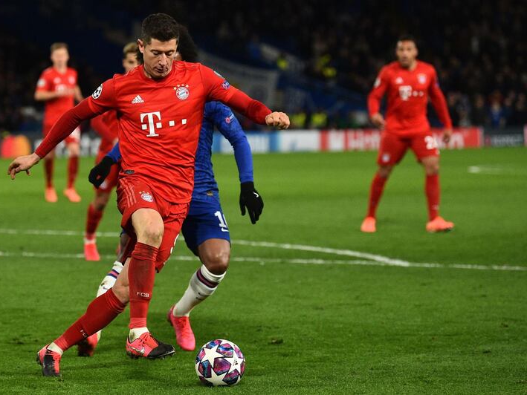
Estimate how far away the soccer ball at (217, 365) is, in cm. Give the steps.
Opposite edges: (194, 362), (245, 362)
Actual size ~ 25.7 cm
Size in pixels = 245 - 194 = 51 px
Focal length ~ 2080 px
Depth = focal length * actual size / size in pixels = 2080 * 25.7 / 51 = 1048.2 cm
